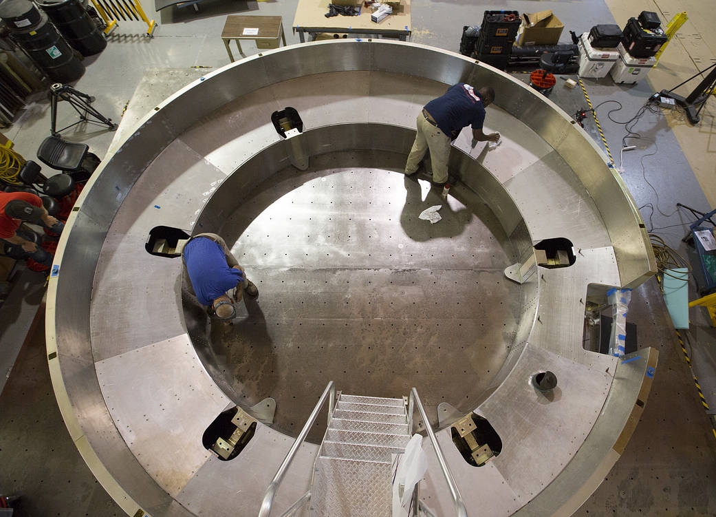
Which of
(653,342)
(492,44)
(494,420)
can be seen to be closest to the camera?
(494,420)

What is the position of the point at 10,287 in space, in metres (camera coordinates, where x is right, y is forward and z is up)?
(-4.69, 4.78, -0.39)

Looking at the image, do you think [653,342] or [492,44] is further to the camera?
[492,44]

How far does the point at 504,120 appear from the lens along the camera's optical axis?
5.16m

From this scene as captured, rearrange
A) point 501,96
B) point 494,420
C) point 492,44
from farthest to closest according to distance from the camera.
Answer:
point 492,44 → point 501,96 → point 494,420

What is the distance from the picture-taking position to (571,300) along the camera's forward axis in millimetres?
3893

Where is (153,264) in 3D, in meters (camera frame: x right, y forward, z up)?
(-2.33, 4.03, -0.07)

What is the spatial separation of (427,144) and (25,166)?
548 centimetres

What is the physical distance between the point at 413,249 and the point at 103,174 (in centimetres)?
389

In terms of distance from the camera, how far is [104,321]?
3.74m

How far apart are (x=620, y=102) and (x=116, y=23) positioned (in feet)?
34.4

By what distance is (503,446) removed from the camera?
3322 mm

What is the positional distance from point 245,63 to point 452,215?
145 inches

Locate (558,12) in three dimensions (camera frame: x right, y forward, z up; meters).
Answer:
(4.59, 8.11, 5.63)

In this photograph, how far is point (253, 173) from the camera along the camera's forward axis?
5.16 metres

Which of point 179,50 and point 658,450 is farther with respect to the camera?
point 179,50

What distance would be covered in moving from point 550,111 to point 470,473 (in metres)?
4.41

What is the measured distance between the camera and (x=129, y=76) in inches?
275

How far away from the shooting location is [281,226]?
5.14 m

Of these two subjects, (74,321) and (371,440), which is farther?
(74,321)

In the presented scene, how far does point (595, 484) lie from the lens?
9.60 feet

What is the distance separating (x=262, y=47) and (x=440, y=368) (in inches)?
249

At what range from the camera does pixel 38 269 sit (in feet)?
15.8
